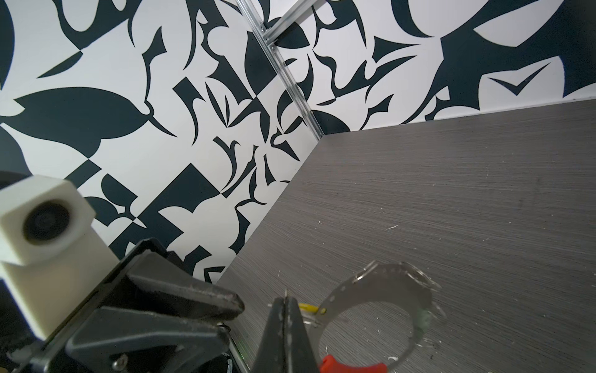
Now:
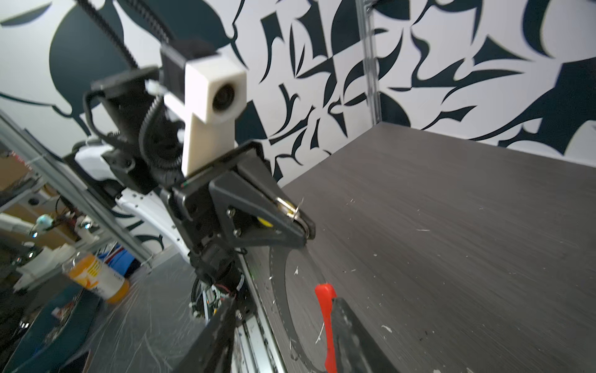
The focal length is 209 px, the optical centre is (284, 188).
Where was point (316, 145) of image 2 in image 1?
[271, 179]
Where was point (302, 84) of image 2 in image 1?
[237, 130]
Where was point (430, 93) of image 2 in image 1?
[352, 96]
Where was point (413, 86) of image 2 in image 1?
[336, 96]
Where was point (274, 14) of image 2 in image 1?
[185, 79]
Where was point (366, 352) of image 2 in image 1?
on the gripper
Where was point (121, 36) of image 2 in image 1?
[21, 155]
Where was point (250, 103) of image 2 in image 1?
[190, 166]
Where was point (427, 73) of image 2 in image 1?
[343, 82]
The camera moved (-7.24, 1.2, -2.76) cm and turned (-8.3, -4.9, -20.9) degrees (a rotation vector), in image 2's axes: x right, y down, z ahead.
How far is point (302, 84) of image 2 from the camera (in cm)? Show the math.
Same point in image 1: (237, 130)
Lens distortion: small, but non-square pixels can throw off triangulation
Depth by eye ≈ 74.0 cm
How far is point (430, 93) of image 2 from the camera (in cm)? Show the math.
Same point in image 1: (352, 96)
Lens distortion: small, but non-square pixels can throw off triangulation
Depth by eye ≈ 67.5 cm
